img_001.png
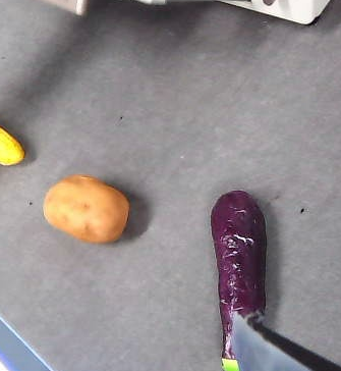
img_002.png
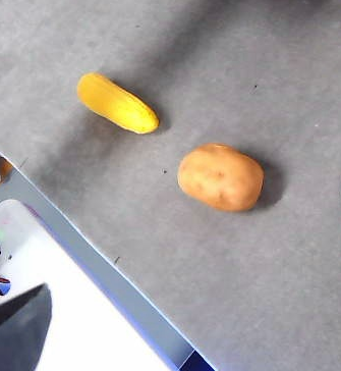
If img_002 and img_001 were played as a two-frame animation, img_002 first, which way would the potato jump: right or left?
Left
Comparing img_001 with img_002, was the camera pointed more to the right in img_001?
Yes
